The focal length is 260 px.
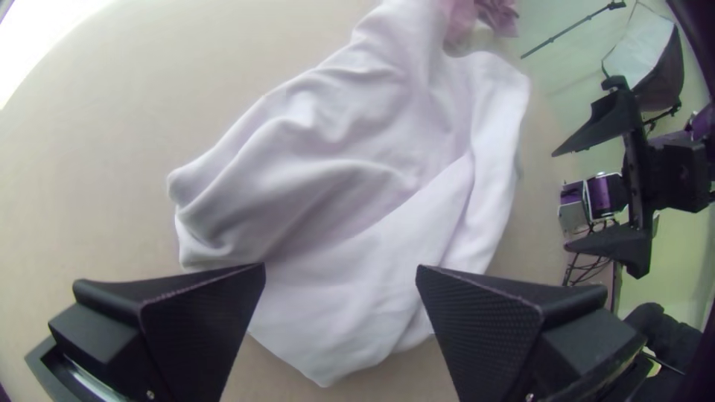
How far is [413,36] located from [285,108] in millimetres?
122

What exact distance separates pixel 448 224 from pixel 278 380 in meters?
0.157

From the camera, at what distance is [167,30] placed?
15.5cm

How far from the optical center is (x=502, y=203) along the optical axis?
5.36 inches

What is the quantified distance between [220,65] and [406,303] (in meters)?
0.217

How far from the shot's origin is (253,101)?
7.00 inches

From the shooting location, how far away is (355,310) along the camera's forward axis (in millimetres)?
123

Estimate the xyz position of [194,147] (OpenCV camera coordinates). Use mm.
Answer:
(-102, -41, 157)

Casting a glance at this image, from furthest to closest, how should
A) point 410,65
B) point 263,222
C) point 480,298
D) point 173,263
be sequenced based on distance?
point 410,65
point 173,263
point 263,222
point 480,298

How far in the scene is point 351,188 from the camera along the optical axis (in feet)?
0.467

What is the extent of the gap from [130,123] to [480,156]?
0.837ft

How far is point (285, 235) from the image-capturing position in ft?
0.425

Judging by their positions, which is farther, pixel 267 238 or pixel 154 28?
pixel 154 28

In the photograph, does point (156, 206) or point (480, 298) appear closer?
point (480, 298)

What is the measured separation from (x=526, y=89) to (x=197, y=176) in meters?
0.210

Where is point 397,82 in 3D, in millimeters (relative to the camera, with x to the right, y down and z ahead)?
(43, -92, 172)

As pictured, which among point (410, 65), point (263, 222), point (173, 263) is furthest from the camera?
point (410, 65)

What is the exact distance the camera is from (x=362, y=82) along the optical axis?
16.1 cm

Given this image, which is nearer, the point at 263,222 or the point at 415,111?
the point at 263,222

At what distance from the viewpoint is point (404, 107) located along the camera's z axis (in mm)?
174

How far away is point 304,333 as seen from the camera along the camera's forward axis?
0.393ft

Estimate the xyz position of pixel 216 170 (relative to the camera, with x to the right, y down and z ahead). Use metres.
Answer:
(-0.057, -0.016, 0.108)

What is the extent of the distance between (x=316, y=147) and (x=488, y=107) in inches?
5.05
